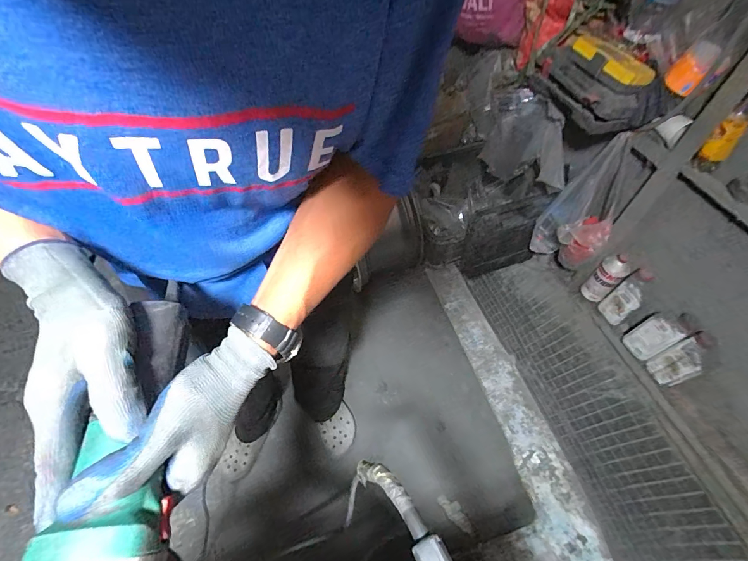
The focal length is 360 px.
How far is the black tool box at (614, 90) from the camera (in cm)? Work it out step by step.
Opposite edges: (555, 49), (648, 124)
True size ~ 29.8 cm
Size in pixels = sqrt((648 - 555)**2 + (124 - 49)**2) = 119 px
Distance = focal length * true size / size in pixels = 360 * 29.8 / 119 = 90.2 cm
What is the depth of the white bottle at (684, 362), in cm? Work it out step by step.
Opposite edges: (653, 379), (714, 342)
True size ~ 20.6 cm
Size in pixels = sqrt((714 - 653)**2 + (379 - 342)**2) = 71 px
Distance = focal length * true size / size in pixels = 360 * 20.6 / 71 = 104.5 cm
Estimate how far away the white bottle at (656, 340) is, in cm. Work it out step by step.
Opposite edges: (628, 350), (685, 316)
True size ~ 20.4 cm
Size in pixels = sqrt((685 - 628)**2 + (350 - 316)**2) = 66 px
Distance = focal length * true size / size in pixels = 360 * 20.4 / 66 = 111.3 cm
